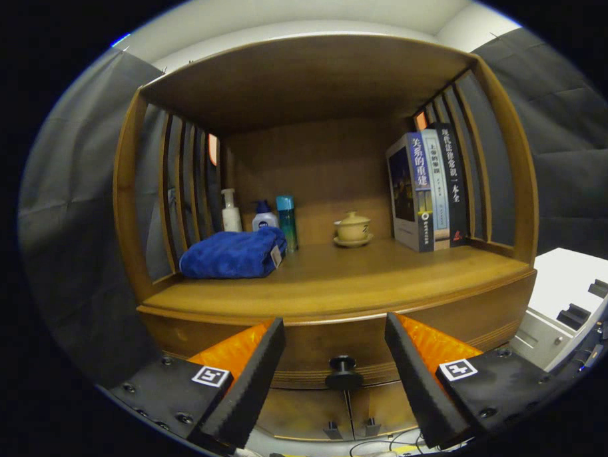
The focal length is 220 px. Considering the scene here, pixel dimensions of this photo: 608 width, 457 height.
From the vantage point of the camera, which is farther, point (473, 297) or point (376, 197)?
point (376, 197)

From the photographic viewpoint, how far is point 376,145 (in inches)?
21.69

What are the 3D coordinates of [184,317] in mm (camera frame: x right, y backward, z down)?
(-148, -213, 119)

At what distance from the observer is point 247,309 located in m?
0.23

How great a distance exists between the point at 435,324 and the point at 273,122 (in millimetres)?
625

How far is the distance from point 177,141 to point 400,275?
517 mm

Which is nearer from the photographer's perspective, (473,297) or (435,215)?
(473,297)

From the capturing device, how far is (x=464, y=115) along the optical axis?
27.8 centimetres

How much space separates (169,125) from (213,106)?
112 mm

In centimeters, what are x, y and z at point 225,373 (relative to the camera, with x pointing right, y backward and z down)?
(-3.5, -6.6, 6.7)

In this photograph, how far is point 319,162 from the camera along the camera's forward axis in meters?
0.57

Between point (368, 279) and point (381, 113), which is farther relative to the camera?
point (381, 113)

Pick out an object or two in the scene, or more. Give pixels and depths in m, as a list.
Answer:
- countertop [340,277]: 0.297 m

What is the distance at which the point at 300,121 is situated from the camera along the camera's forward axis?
55.4 centimetres

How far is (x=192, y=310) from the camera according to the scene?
0.23 metres

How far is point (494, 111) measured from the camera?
0.19 m

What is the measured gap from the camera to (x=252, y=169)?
59.0 cm

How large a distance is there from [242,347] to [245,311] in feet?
0.43
